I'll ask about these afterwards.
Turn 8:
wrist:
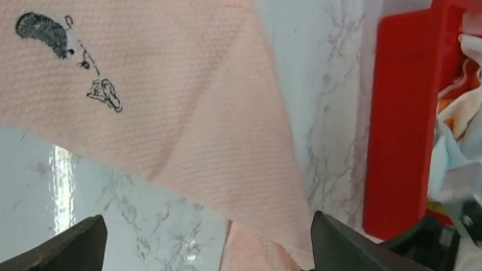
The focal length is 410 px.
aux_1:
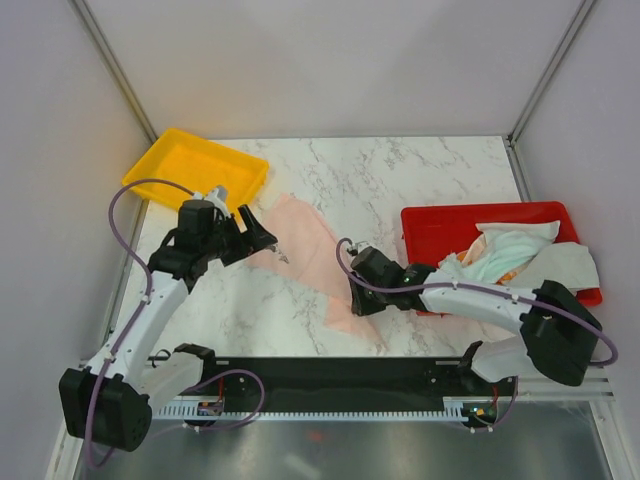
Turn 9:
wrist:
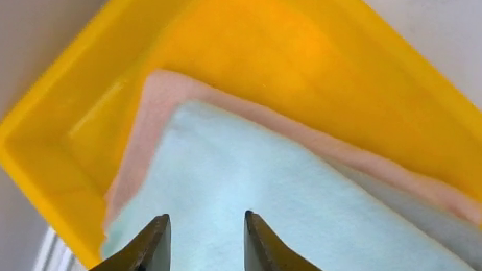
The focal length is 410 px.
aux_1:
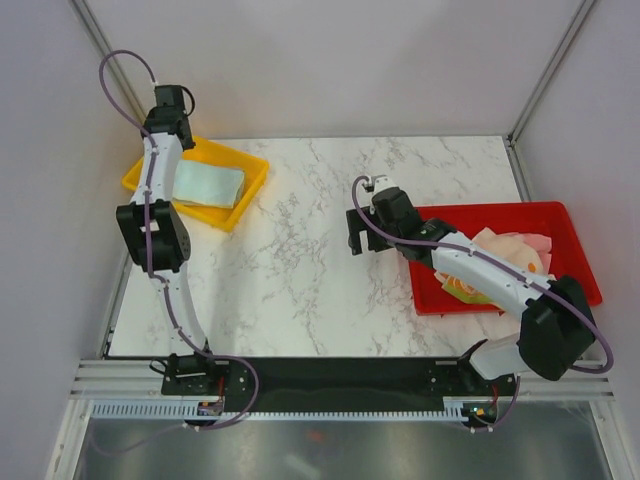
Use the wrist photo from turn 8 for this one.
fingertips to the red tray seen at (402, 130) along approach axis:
24 centimeters.
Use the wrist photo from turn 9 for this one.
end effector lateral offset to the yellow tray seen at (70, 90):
Left: 10 centimeters.
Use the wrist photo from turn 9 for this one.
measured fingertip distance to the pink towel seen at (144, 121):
18 centimeters.
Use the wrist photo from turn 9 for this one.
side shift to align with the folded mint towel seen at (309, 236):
Right: 6 centimeters.
